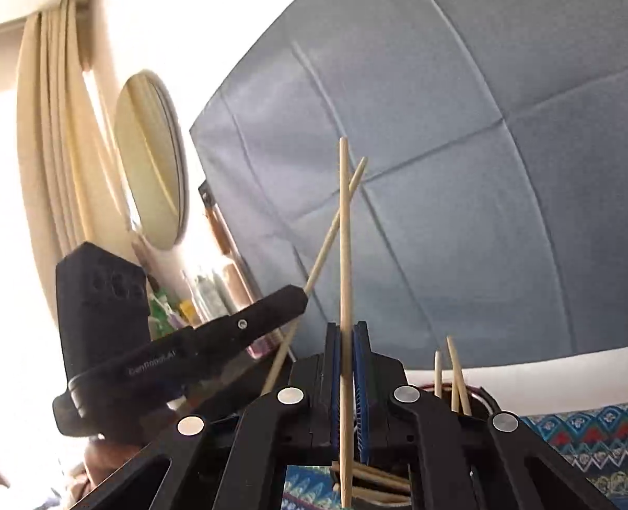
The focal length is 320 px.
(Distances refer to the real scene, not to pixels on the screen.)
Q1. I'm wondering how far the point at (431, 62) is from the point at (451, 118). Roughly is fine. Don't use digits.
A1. Seven centimetres

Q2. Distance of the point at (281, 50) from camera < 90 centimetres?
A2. Yes

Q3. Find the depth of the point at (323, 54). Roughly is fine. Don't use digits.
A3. Thirty-eight centimetres

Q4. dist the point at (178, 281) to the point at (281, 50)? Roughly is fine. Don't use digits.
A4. Eighty-one centimetres

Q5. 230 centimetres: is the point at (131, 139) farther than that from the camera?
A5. No

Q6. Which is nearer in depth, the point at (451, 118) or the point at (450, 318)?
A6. The point at (451, 118)

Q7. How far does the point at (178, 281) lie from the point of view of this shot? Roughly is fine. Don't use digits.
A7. One hundred one centimetres

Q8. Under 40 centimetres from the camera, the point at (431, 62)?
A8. Yes

